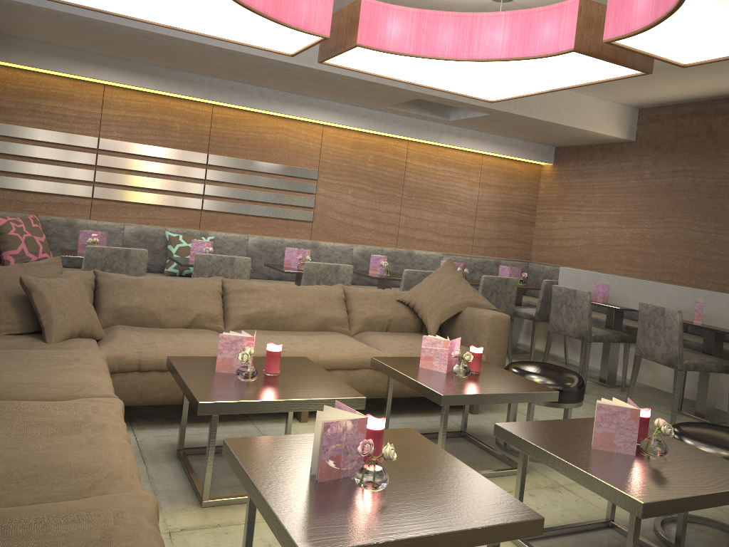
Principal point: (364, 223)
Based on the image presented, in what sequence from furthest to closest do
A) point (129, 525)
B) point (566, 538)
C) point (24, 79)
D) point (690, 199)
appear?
1. point (690, 199)
2. point (24, 79)
3. point (566, 538)
4. point (129, 525)

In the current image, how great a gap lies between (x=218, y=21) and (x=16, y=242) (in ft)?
8.91

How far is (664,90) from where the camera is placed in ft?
17.7

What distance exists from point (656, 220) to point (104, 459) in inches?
217

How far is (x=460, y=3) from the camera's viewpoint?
3894mm

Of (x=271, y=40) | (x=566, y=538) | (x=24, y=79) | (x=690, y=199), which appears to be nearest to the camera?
(x=566, y=538)

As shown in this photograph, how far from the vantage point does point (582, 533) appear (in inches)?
95.6

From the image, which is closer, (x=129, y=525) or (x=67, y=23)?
(x=129, y=525)

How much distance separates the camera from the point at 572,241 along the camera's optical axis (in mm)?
6818

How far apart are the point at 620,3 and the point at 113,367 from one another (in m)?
2.62

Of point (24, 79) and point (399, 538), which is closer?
point (399, 538)

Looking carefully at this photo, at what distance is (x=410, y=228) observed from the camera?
260 inches

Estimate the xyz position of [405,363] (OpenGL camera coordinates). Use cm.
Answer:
(21, -70, -316)

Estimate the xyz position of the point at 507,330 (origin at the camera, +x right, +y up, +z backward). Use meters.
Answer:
(0.89, -0.66, -3.89)

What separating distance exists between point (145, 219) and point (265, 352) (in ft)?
8.90

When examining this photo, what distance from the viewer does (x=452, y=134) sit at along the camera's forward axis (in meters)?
6.55

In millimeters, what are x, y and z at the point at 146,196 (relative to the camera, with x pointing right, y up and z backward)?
(-1872, 232, -5399)

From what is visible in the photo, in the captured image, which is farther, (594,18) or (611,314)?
(611,314)

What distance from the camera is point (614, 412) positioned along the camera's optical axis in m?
2.16

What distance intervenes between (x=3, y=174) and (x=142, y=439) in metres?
3.07

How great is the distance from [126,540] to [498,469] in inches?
80.0

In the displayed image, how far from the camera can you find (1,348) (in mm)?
2688

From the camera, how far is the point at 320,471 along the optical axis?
1642 millimetres
